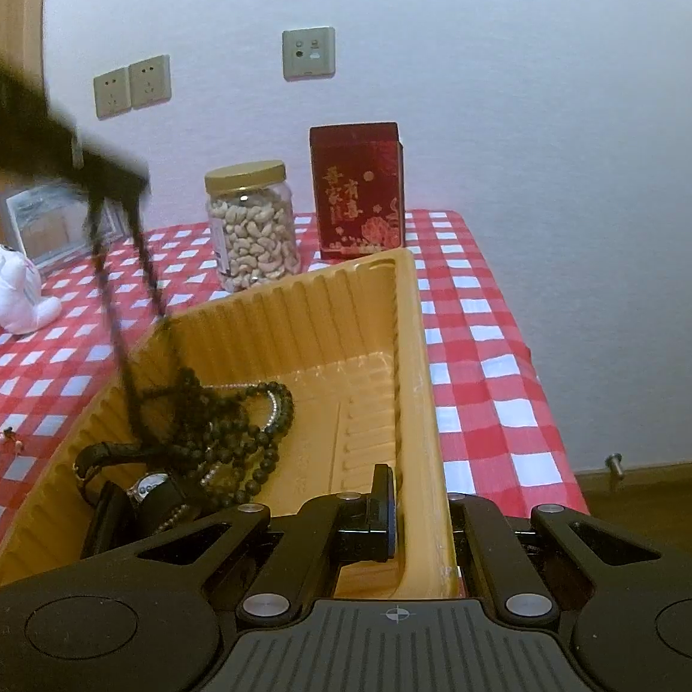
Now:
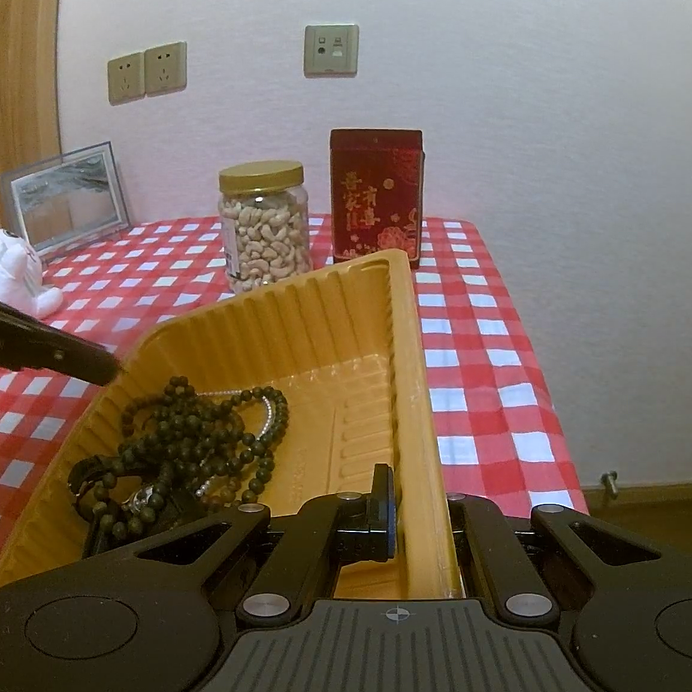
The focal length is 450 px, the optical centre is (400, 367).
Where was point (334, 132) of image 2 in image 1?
[313, 130]
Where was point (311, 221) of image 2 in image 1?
[299, 219]
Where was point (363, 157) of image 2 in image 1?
[342, 152]
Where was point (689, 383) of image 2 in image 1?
[687, 360]
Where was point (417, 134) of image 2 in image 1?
[394, 126]
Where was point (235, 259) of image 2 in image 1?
[224, 257]
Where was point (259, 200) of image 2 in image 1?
[243, 199]
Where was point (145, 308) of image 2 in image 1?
[140, 310]
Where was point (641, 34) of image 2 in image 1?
[612, 16]
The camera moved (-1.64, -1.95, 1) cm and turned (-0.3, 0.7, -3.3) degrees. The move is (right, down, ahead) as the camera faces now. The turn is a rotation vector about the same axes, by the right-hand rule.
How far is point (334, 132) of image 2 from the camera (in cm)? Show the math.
Same point in image 1: (313, 130)
Lens distortion: too large to triangulate
Depth by eye ~ 44.5 cm
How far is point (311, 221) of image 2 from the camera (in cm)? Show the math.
Same point in image 1: (299, 219)
Lens distortion: too large to triangulate
Depth by eye ~ 69.1 cm
